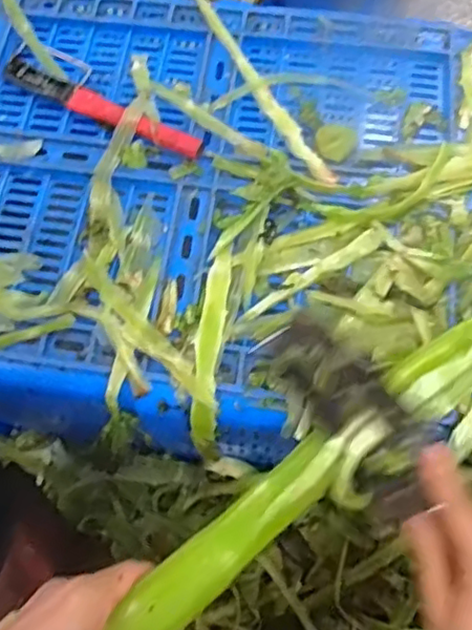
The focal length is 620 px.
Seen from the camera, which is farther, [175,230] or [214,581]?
[175,230]

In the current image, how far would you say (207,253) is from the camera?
50.5 cm

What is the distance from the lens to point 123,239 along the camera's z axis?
20.09 inches

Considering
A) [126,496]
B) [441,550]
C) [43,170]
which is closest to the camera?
[441,550]

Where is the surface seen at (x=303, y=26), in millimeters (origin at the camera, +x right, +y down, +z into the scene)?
(65, -277, 557)

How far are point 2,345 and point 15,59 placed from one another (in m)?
0.277

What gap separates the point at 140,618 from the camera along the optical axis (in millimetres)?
388

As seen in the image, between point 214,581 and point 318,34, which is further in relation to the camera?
point 318,34

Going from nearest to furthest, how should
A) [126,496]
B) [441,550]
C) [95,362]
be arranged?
1. [441,550]
2. [95,362]
3. [126,496]

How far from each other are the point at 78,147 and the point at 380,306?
296 mm

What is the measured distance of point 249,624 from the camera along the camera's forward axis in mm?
672

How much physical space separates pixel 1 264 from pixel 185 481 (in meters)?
0.328

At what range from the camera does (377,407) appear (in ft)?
1.424

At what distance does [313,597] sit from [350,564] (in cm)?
6.2

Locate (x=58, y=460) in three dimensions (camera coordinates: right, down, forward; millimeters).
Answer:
(-213, 165, 784)

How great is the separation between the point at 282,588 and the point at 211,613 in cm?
7.9

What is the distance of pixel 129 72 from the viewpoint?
1.815 feet

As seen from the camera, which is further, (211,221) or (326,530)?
(326,530)

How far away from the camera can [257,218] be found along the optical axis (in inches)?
19.92

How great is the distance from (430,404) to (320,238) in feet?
0.495

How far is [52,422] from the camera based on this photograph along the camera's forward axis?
770 mm

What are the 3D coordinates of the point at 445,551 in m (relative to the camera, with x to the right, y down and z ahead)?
(0.123, 0.134, 0.396)

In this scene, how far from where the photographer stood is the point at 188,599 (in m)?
0.396
